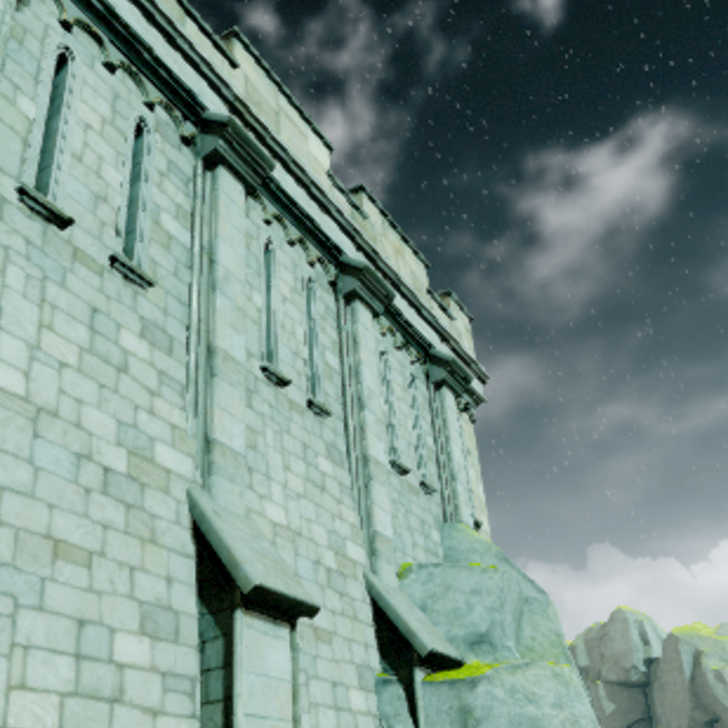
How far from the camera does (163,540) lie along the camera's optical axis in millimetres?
6177

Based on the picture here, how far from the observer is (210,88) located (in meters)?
9.92

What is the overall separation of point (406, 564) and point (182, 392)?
442cm

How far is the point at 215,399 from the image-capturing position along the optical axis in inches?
296

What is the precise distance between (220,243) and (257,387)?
168 cm

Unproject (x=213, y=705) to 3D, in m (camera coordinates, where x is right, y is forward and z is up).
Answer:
(-1.20, 5.62, -2.72)

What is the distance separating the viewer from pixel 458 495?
1277 cm

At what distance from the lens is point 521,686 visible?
8.37 meters

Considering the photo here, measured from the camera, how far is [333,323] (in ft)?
37.0

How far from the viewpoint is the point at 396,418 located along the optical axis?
39.9 ft

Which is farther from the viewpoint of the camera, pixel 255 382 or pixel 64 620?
pixel 255 382

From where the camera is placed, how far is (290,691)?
20.2 feet

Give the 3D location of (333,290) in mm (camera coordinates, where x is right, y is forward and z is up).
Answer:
(-500, 11680, 1043)

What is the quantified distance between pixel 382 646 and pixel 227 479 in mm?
3048

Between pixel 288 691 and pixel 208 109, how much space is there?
6960mm

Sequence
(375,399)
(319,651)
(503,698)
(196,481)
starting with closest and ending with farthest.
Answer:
(196,481) < (319,651) < (503,698) < (375,399)

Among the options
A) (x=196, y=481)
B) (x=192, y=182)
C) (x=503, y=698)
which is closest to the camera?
(x=196, y=481)

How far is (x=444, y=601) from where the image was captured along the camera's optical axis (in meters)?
9.84

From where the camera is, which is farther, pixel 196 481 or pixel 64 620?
pixel 196 481

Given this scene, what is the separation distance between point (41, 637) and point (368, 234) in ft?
32.1

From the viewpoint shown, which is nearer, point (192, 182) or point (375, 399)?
point (192, 182)

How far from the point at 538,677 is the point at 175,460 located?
4961 mm

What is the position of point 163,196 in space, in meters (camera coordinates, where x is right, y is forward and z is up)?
(-2.24, 8.48, 1.80)
